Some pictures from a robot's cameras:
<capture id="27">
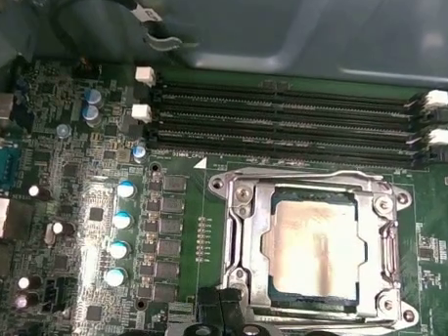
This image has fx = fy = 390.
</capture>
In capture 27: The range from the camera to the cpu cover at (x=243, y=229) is 18.8 cm.
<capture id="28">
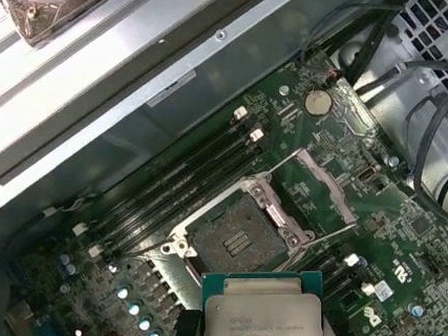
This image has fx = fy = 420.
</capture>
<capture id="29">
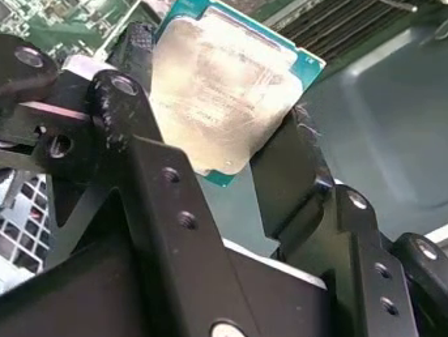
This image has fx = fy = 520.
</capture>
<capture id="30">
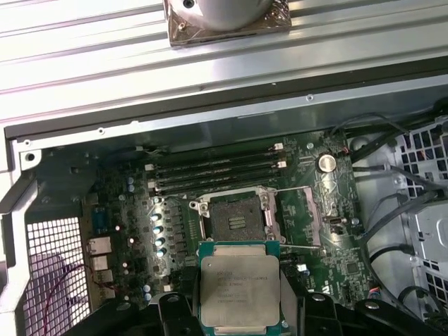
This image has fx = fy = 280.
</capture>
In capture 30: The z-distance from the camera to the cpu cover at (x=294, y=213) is 32.3 cm.
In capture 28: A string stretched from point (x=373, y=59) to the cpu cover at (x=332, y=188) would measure 11.6 cm.
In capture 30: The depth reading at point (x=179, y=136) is 26.8 cm.
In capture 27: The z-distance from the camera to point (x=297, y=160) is 20.2 cm.
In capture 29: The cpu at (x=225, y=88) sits 14.2 cm from the camera.
